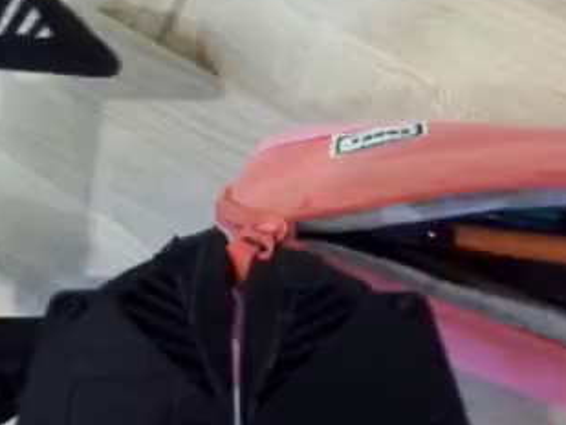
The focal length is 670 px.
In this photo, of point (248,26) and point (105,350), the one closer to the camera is point (105,350).
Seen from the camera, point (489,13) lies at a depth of 29.8 cm.
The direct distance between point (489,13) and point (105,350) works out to 23.5 cm.
